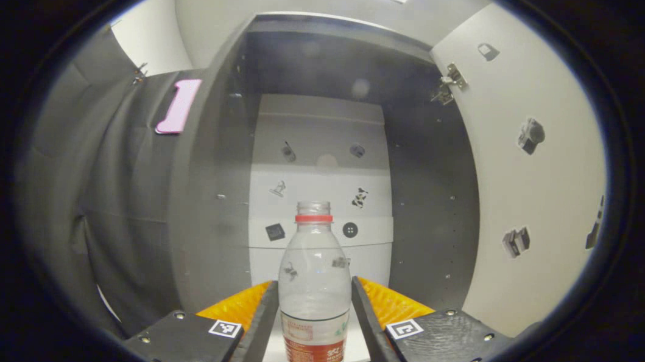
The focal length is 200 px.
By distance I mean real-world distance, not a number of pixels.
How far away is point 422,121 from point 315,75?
0.912 feet

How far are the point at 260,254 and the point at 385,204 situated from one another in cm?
34.5

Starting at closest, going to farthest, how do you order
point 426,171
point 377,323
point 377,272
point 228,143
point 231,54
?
point 377,323 < point 231,54 < point 228,143 < point 426,171 < point 377,272

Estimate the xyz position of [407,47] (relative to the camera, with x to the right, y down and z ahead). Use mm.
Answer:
(178, -311, 282)

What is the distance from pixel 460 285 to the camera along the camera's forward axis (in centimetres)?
21.7

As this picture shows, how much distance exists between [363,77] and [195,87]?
2.367 ft

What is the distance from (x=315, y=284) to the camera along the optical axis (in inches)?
4.44

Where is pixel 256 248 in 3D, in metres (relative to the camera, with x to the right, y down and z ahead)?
(-0.152, 0.179, 0.411)

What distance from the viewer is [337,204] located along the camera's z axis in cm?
46.8

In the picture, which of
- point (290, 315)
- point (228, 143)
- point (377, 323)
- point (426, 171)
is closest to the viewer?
point (377, 323)

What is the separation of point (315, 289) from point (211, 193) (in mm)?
167

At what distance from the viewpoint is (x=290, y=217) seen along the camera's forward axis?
0.440 metres

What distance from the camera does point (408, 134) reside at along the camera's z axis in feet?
1.404

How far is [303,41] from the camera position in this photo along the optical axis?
27.4 cm

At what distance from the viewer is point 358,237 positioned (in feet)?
1.506

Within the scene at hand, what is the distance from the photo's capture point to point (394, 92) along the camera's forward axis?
0.463 m

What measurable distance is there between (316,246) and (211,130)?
6.98 inches

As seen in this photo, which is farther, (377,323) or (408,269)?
(408,269)

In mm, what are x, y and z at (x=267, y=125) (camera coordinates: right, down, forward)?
(-146, -169, 483)

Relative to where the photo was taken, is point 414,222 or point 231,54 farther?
point 414,222

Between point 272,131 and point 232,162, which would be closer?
point 232,162

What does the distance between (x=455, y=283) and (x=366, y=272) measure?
0.824 ft

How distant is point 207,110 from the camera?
0.164 meters
